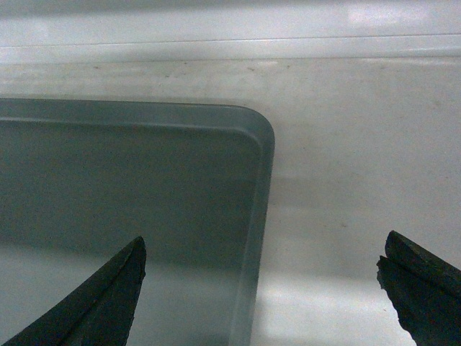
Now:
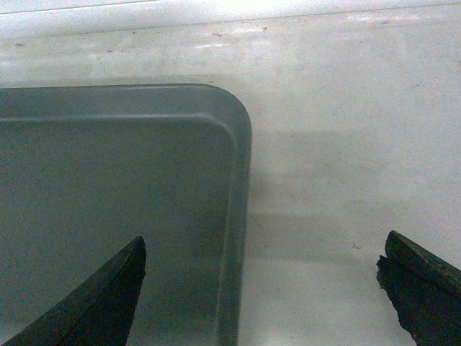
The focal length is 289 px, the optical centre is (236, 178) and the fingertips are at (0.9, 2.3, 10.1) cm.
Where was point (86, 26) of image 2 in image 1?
[148, 56]
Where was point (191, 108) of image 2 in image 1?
[230, 123]
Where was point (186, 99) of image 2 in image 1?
[227, 116]
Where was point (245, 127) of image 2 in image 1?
[269, 140]
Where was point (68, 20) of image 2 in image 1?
[135, 51]
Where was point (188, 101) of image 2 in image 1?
[228, 118]
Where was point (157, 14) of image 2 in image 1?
[204, 50]
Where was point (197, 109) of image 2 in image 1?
[235, 124]
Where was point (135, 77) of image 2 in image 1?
[186, 97]
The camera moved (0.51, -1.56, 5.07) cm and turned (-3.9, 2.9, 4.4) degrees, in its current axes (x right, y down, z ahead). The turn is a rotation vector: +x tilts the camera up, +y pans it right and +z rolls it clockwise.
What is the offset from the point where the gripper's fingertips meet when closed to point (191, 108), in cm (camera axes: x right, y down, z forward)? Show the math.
Match in image 1: (230, 123)
Lens distortion: small
Corrected for the turn = (230, 123) rotated by (3.9, -2.9, -4.4) degrees = (210, 103)
Shift in x = 210 - 191 = 19 px
Pixels from centre = 210 - 236 = -26 px
Depth = (focal length × move right - pixels from centre × move ahead) / shift = (289 × 0.51 - (-26) × 5.07) / 19 = (147.39 - (-131.82)) / 19 = 279.21 / 19 = 14.7 cm
Right of the camera = (x - centre x) × depth / focal length = (191 - 236) × 14.7 / 289 = -2.3 cm
Down from the camera = (y - centre y) × depth / focal length = (108 - 178) × 14.7 / 289 = -3.6 cm
From the fingertips = (right, down, depth) - fingertips = (-2.3, -3.6, 14.7) - (0.9, 2.3, 10.1) = (-3.2, -5.9, 4.6) cm
Between the fingers? no
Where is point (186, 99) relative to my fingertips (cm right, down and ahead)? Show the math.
Match in image 1: (227, 116)
Lens distortion: small
Corrected for the turn = (227, 116) rotated by (3.9, -2.9, -4.4) degrees = (206, 96)
Shift in x = 206 - 186 = 20 px
Pixels from centre = 206 - 236 = -30 px
Depth = (focal length × move right - pixels from centre × move ahead) / shift = (289 × 0.51 - (-30) × 5.07) / 20 = (147.39 - (-152.1)) / 20 = 299.49 / 20 = 15.0 cm
Right of the camera = (x - centre x) × depth / focal length = (186 - 236) × 15.0 / 289 = -2.6 cm
Down from the camera = (y - centre y) × depth / focal length = (99 - 178) × 15.0 / 289 = -4.1 cm
From the fingertips = (right, down, depth) - fingertips = (-2.6, -4.1, 15.0) - (0.9, 2.3, 10.1) = (-3.5, -6.4, 4.9) cm
Between the fingers? no
